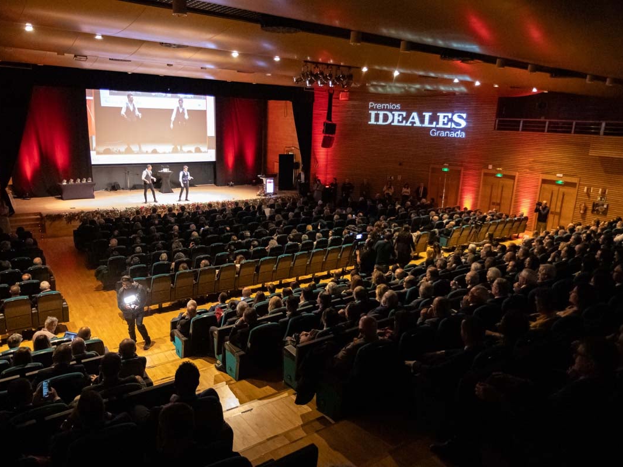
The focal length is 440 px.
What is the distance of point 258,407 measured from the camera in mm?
4768

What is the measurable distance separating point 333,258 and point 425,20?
673 cm

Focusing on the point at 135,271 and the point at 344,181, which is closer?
the point at 135,271

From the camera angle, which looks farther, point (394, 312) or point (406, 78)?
point (406, 78)

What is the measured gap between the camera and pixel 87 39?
926 centimetres

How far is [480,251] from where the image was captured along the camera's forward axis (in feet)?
33.0

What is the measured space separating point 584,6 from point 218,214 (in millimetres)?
11292

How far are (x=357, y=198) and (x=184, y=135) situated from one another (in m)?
8.77

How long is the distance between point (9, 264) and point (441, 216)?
1198cm

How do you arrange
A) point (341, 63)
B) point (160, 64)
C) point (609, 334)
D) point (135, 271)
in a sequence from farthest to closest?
point (160, 64) > point (341, 63) > point (135, 271) > point (609, 334)

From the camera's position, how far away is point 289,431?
166 inches

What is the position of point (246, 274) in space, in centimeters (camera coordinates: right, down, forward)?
(-143, 90, 976)

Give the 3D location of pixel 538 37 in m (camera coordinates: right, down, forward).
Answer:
(2.64, -2.30, 5.26)

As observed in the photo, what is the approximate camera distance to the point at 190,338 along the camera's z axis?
6.68 meters

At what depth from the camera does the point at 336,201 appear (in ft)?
69.9

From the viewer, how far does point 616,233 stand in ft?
36.8

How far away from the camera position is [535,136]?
16001 millimetres

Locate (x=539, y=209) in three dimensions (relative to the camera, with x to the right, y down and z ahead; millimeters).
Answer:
(7815, -832, 15458)

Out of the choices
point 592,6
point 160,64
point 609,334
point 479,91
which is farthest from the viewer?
point 479,91

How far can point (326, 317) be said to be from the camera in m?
5.03

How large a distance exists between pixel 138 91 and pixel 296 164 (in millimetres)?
8293

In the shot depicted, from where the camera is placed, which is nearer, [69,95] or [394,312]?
[394,312]

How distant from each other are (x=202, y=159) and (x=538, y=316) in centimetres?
1896
